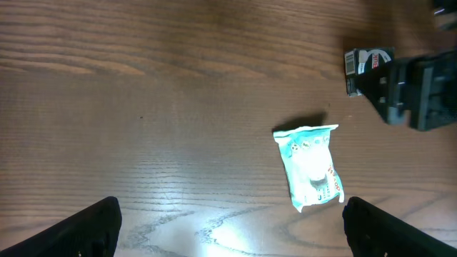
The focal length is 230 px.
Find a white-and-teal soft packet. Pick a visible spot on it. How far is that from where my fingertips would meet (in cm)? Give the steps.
Where the fingertips would meet: at (228, 211), depth ~ 9.5 cm
White-and-teal soft packet: at (315, 181), depth ~ 31.9 cm
Ahead = object depth - fingertip depth = 31.9 - 9.5 = 22.4 cm
Right of the fingertips ~ 11.8 cm
Down from the fingertips ~ 3.9 cm
Distance = sqrt(ahead**2 + right**2 + down**2) = sqrt(22.4**2 + 11.8**2 + 3.9**2) = 25.6 cm
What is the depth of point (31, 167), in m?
0.281
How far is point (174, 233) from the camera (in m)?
0.313
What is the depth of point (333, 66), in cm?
33.6
